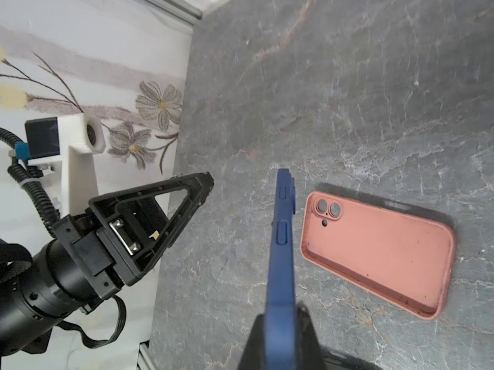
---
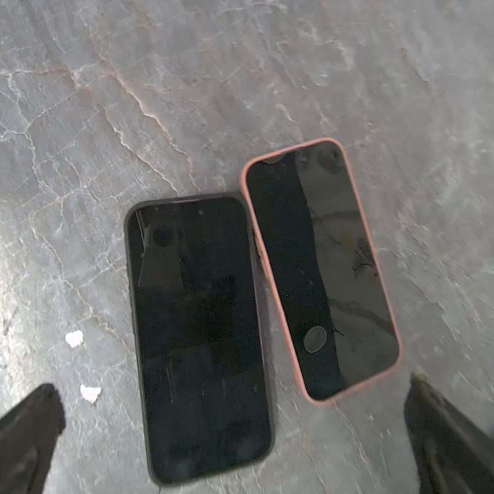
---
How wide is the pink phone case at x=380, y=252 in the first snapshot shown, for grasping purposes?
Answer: About 0.075 m.
